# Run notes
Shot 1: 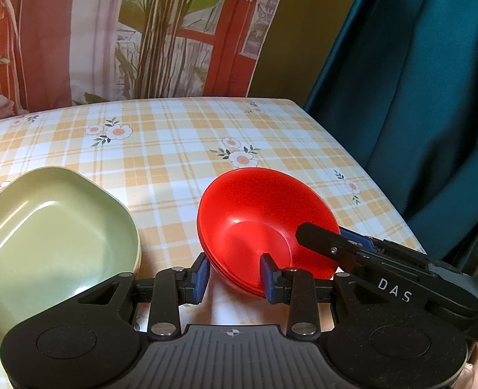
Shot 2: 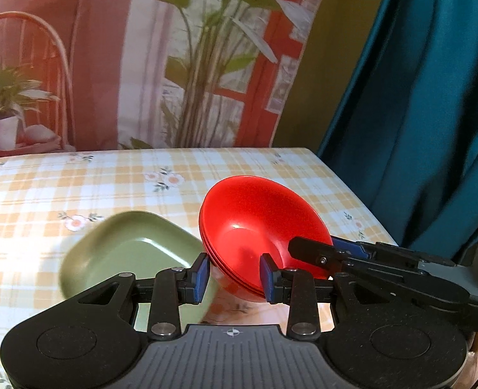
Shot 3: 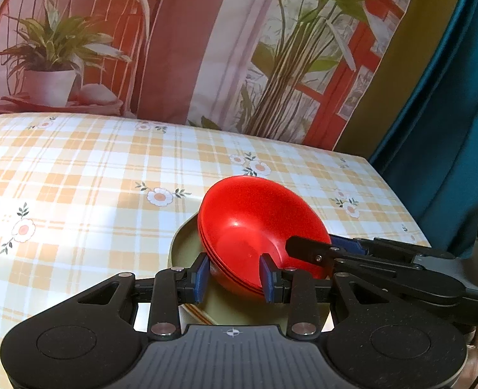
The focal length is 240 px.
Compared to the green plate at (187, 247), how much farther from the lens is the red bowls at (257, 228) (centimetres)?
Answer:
3.5
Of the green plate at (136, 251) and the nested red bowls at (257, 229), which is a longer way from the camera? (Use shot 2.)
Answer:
green plate
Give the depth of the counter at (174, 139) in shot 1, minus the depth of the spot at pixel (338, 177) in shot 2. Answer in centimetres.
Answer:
-31.7
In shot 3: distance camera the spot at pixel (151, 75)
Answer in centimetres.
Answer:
42.8
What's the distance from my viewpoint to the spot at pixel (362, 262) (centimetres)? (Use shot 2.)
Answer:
14.2
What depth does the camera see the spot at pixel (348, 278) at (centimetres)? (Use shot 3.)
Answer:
9.0
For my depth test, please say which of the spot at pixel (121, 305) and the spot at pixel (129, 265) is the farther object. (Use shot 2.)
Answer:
spot at pixel (129, 265)
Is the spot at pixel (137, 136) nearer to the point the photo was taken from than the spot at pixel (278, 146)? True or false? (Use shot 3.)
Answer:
true
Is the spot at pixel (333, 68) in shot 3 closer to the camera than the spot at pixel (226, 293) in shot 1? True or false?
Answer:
false
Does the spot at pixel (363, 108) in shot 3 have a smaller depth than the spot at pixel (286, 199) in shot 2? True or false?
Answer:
false
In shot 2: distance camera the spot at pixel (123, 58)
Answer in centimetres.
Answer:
38.8
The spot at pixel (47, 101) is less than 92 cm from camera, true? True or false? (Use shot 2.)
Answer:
true
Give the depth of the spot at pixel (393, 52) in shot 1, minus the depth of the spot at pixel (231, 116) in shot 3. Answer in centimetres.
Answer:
-21.3
